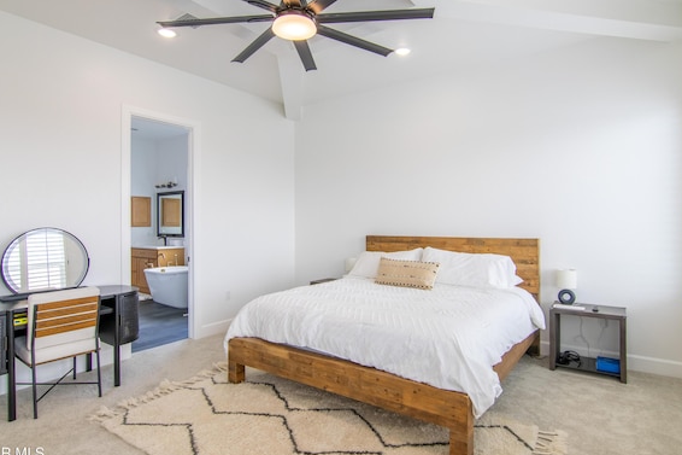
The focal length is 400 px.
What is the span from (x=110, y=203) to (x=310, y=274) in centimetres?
268

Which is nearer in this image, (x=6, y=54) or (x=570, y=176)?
(x=6, y=54)

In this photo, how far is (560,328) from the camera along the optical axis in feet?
12.3

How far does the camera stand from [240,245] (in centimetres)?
497

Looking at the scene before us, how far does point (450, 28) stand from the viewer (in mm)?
3360

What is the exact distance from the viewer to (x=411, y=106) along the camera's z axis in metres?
4.64

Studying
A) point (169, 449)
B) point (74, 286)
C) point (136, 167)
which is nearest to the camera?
point (169, 449)

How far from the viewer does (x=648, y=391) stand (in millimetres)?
2961

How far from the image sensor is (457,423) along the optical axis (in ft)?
6.84

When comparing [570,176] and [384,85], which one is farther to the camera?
[384,85]

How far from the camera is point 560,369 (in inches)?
134

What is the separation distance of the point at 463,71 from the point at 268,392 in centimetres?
370

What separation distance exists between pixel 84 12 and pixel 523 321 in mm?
4234

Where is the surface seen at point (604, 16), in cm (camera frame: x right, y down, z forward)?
(193, -155, 285)

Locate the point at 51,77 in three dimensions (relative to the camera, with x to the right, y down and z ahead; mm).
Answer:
(-2436, -1260, 3336)

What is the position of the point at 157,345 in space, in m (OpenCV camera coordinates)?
(-1.94, 1.24, 4.23)

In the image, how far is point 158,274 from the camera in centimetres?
598

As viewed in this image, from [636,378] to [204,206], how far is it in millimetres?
4436

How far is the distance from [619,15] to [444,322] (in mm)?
2619

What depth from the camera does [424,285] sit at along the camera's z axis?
11.7 feet

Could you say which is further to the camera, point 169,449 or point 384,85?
point 384,85

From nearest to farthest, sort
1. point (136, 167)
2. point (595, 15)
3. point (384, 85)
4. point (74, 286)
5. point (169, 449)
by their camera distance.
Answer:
point (169, 449), point (595, 15), point (74, 286), point (384, 85), point (136, 167)

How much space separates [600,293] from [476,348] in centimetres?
204
